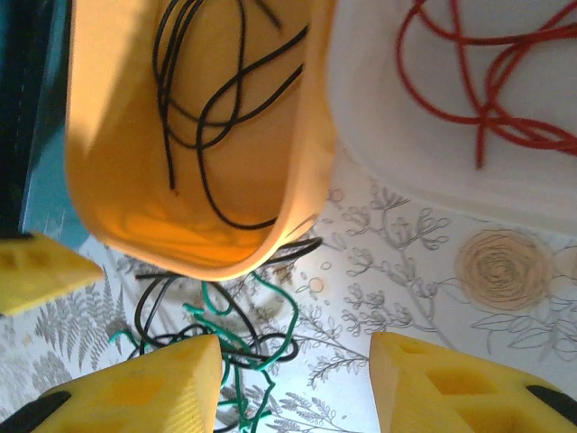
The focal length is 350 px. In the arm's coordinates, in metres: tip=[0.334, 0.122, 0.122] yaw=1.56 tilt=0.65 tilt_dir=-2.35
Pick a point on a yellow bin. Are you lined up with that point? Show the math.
Yellow bin: pixel (269, 169)
Where the gripper would land if lowered straight down: (391, 281)
Error right in the picture: about -0.071 m
Error up in the picture: about 0.065 m
Picture right, in the arm's axes = (cos(yaw), sin(yaw)) = (cos(1.56), sin(1.56)) = (0.011, 1.000)
Picture up, in the arm's axes = (-sin(yaw), cos(yaw)) = (-1.000, 0.011)
Move = error right * picture right + error up * picture up = -0.071 * (0.011, 1.000) + 0.065 * (-1.000, 0.011) = (-0.066, -0.070) m
Target = tip + move = (0.334, 0.122) + (-0.066, -0.070) = (0.268, 0.052) m
Distance to move = sqrt((-0.066)^2 + (-0.070)^2) = 0.096 m
Lined up (within 0.02 m)? 0.096 >= 0.02, so no
